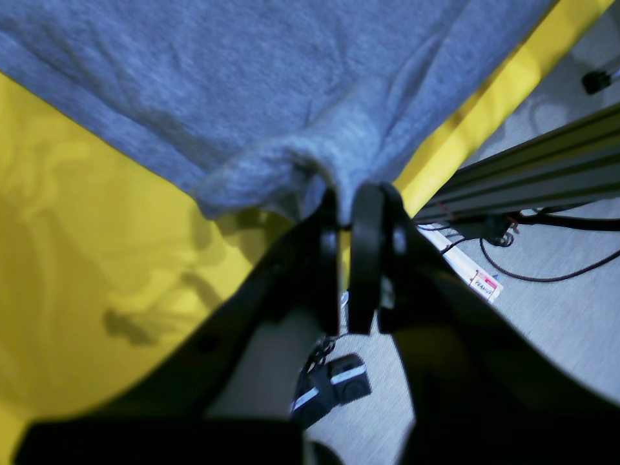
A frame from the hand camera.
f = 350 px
1. What's the camera depth reading for pixel (525,286)?
(A) 1111 millimetres
(B) 526 millimetres
(A) 1111 millimetres
2. Would pixel (378,367) be farther from the viewpoint than pixel (67,123)?
(A) Yes
(B) No
(A) Yes
3. Please determine whether pixel (600,271) is closer to the camera than pixel (539,44).
(A) No
(B) Yes
(A) No
